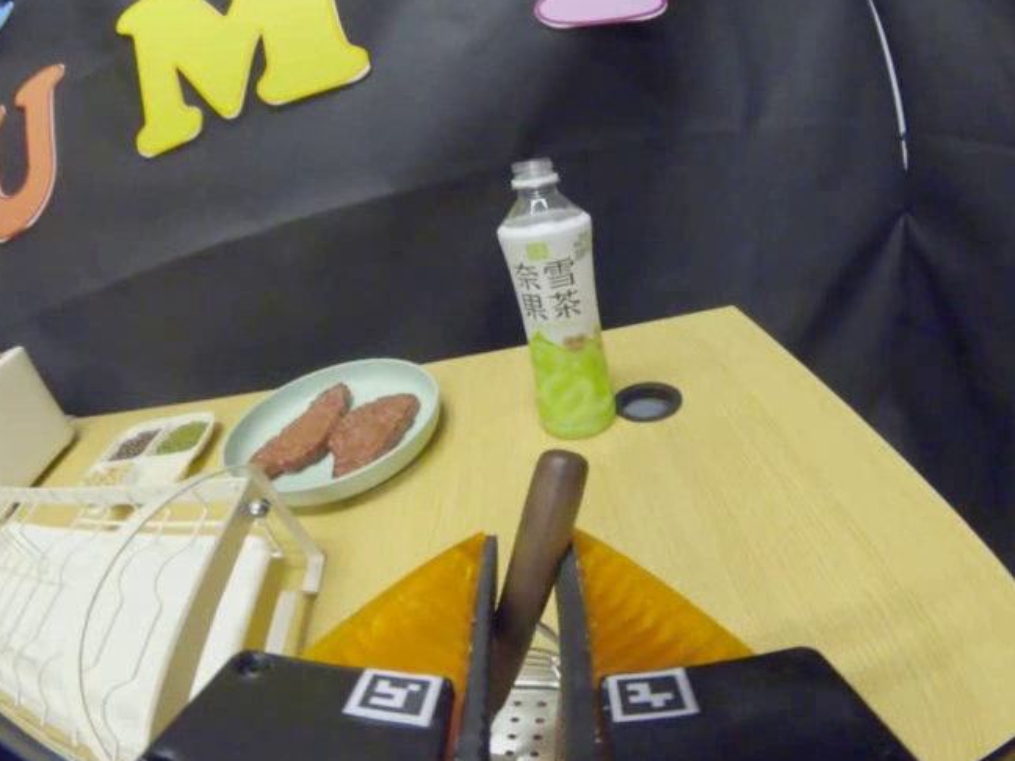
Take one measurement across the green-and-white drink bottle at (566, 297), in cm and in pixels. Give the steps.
Real span ≈ 4.9 cm
Endpoints: (518, 304), (596, 294)
Span in the image = sqrt((596 - 518)^2 + (304 - 294)^2) = 79 px
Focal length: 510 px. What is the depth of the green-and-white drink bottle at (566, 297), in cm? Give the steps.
Distance = focal length * real span / span in the image = 510 * 4.9 / 79 = 31.6 cm
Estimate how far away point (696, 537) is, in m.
0.25
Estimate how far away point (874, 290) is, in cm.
64.2
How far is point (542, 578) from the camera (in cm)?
11.9
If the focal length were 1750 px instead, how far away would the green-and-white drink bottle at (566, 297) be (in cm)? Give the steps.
Distance = focal length * real span / span in the image = 1750 * 4.9 / 79 = 108.5 cm
